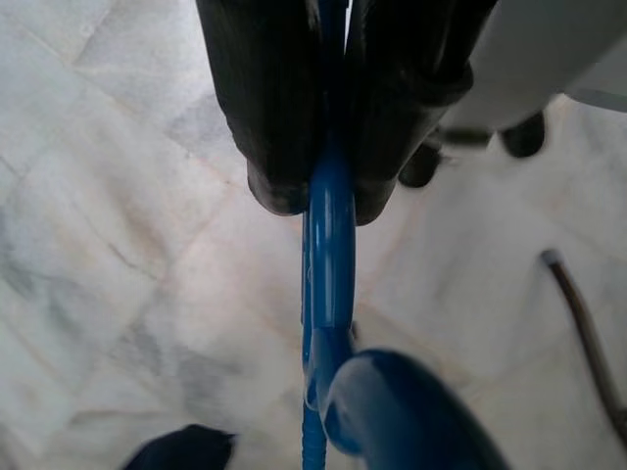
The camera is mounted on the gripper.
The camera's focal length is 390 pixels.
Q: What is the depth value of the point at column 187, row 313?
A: 0.635 m
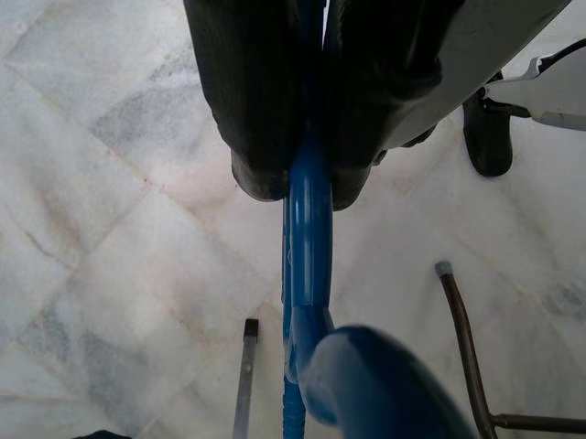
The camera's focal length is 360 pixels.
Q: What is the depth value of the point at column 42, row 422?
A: 0.615 m
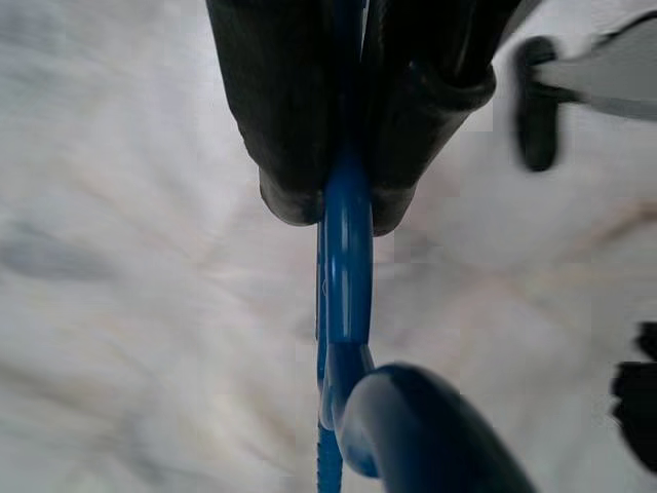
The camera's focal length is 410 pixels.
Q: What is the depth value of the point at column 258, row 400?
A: 0.637 m
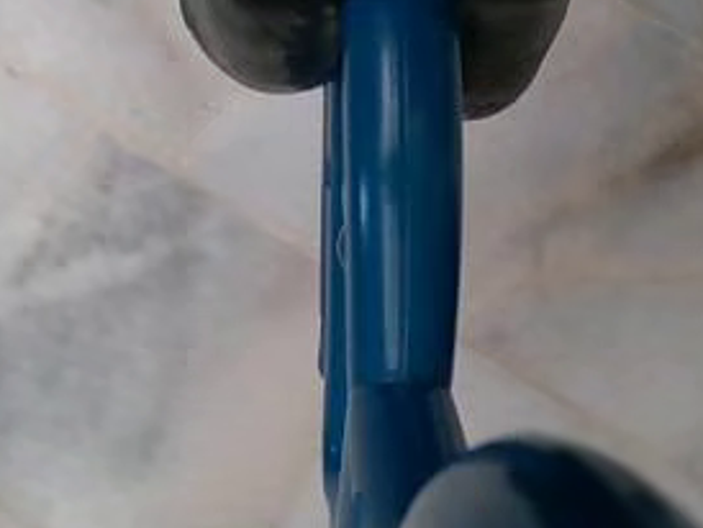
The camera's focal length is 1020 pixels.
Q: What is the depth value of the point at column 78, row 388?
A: 0.656 m
